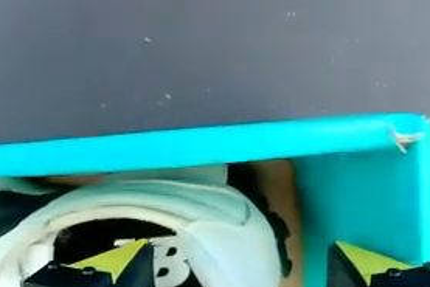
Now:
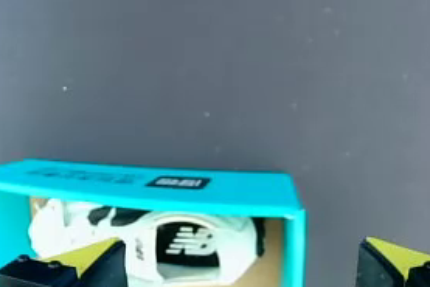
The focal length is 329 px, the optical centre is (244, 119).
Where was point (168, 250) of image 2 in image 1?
hidden
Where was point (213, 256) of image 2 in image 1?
[188, 285]
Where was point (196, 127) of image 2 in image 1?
[132, 58]
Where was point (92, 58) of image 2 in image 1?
out of view
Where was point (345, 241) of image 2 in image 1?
hidden
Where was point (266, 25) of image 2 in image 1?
out of view
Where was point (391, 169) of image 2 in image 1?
out of view
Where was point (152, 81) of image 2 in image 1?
out of view
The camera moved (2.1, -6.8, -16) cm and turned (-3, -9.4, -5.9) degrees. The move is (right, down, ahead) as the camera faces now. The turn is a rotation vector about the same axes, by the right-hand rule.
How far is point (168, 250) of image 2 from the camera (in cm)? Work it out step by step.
Same point in image 1: hidden, so can't triangulate
Depth by eye ≈ 31.2 cm
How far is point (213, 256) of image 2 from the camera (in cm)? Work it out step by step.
Same point in image 1: (188, 285)
Lens distortion: too large to triangulate
Depth by eye ≈ 31.6 cm
